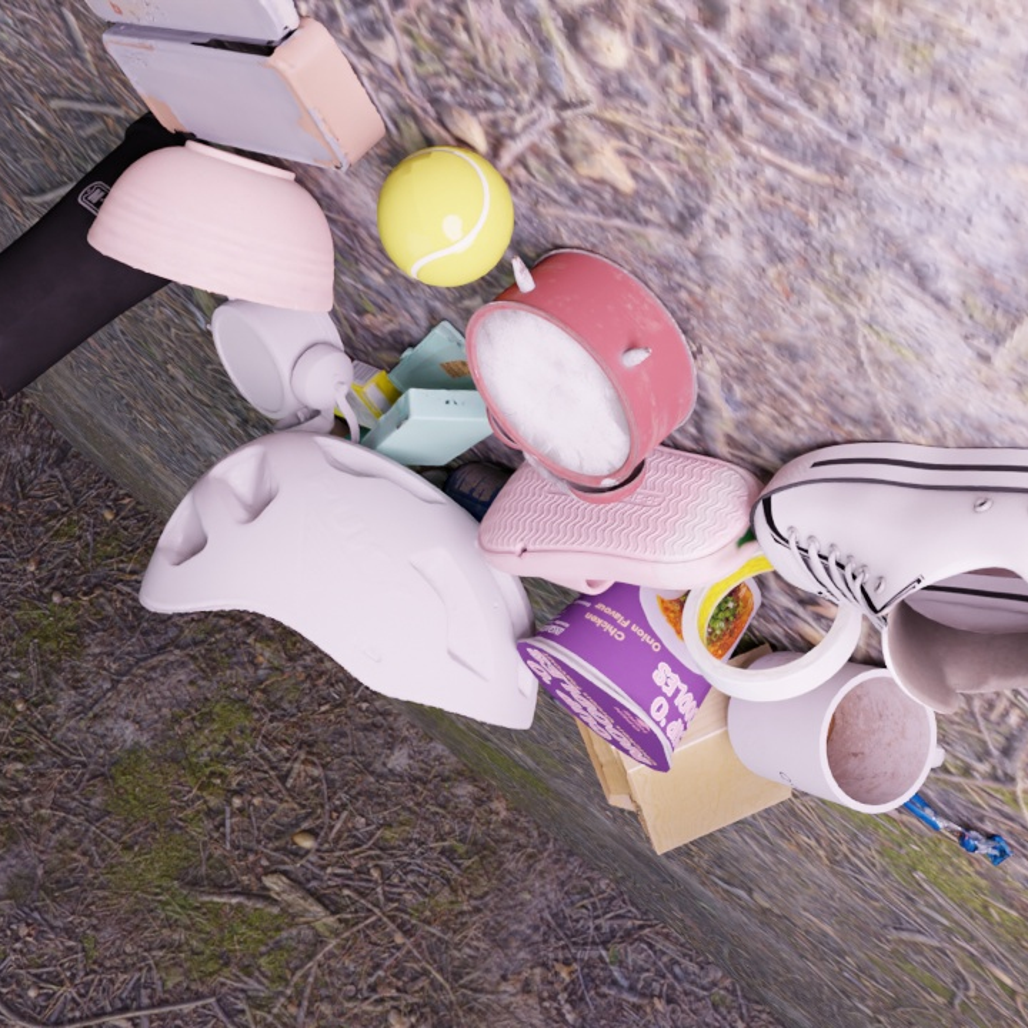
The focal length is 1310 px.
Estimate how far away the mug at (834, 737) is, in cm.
80.2
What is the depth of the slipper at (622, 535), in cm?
74.8
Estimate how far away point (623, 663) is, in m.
0.758
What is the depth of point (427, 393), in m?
0.875
